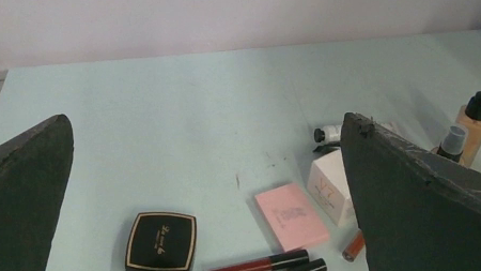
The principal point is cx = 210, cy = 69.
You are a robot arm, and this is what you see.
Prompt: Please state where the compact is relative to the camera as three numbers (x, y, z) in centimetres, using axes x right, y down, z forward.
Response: [-4.8, 16.4, 45.7]

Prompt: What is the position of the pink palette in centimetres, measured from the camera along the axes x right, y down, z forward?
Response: [9.0, 16.3, 47.3]

